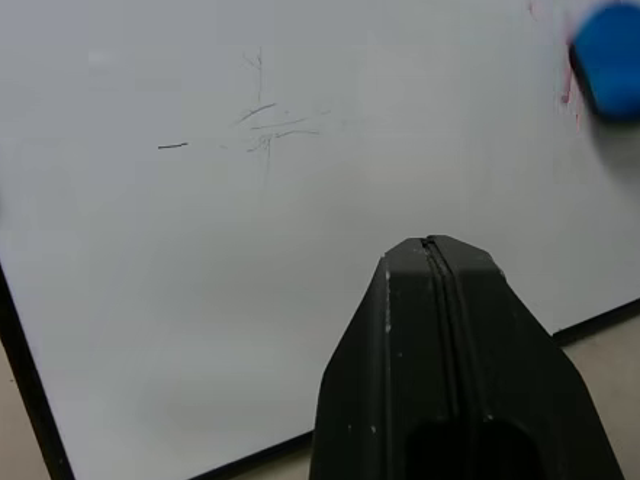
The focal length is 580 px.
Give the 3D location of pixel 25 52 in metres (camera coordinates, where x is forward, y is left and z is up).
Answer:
(0.126, 0.063, 0.041)

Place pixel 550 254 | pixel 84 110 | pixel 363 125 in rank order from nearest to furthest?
pixel 84 110 → pixel 363 125 → pixel 550 254

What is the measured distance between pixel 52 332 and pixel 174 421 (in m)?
0.038

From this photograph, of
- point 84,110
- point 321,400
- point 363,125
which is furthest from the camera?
point 363,125

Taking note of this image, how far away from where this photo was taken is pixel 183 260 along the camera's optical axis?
145 millimetres

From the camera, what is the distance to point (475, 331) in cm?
6.6

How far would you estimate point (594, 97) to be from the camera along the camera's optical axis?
173 millimetres

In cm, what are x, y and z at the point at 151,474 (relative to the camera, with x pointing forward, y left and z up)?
(15.4, 4.3, -6.1)

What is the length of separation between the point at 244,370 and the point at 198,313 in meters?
0.021

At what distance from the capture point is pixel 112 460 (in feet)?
0.491

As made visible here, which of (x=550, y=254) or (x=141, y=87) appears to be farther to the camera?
(x=550, y=254)

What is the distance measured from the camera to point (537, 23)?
162mm

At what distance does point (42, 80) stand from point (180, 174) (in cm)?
3.6

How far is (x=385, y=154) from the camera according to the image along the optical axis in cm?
15.6

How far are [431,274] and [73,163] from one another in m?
0.093

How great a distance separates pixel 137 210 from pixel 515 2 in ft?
0.392

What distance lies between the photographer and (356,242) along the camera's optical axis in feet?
0.518

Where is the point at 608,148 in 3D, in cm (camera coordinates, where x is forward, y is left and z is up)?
(17.9, -9.5, 3.0)

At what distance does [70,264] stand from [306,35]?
0.079 m

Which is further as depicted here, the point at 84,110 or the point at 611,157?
the point at 611,157

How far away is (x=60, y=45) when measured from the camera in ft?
0.418

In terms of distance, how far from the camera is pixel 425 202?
0.531ft

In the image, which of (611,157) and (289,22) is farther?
(611,157)
